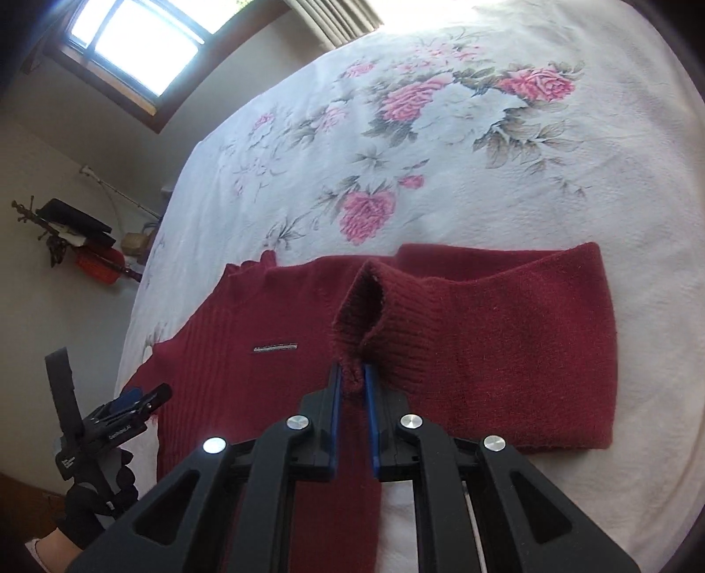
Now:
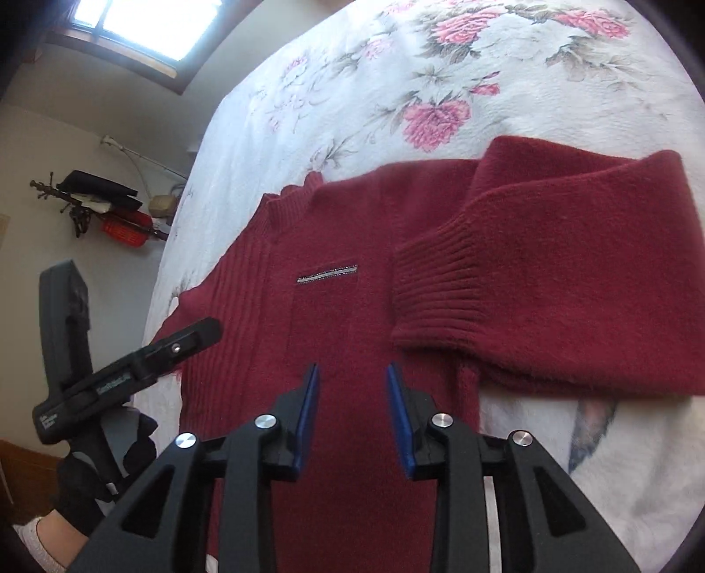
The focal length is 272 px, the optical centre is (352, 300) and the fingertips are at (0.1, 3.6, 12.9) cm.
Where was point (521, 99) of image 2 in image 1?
[439, 193]
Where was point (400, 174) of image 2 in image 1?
[331, 267]
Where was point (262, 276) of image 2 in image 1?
[226, 341]
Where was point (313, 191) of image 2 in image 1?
[265, 272]
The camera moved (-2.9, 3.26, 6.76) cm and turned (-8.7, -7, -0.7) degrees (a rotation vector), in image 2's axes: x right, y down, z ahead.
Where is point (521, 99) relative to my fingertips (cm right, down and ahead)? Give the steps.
In image 1: (439, 193)
Lens distortion: too large to triangulate
Depth by eye ≈ 15.6 cm
Right of the camera ≈ 15.2 cm
Down from the camera ≈ -18.0 cm
From the fingertips = (right, down, depth) - fingertips = (15.2, -18.0, 15.6) - (0.1, 3.6, 12.9) = (15.1, -21.6, 2.7) cm
Would the fingertips close on that exact spot? no
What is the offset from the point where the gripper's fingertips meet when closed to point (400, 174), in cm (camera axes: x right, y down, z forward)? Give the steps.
In image 1: (331, 267)
Lens distortion: too large to triangulate
Depth by eye ≈ 22.3 cm
Right of the camera ≈ 4.3 cm
Down from the camera ≈ -11.3 cm
From the fingertips = (right, down, depth) - fingertips = (4.3, -11.3, 22.3) - (0.1, 3.6, 12.9) = (4.2, -14.9, 9.4) cm
Would the fingertips close on that exact spot? no
